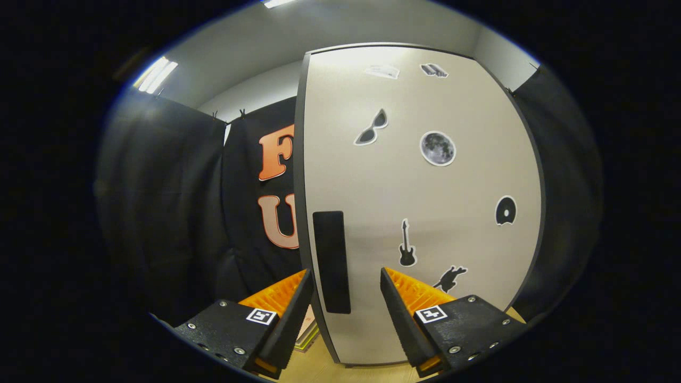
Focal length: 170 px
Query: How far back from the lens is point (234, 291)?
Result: Approximately 0.763 m.
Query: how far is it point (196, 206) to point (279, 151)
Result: Approximately 0.619 m.
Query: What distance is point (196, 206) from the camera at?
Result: Approximately 0.722 m.
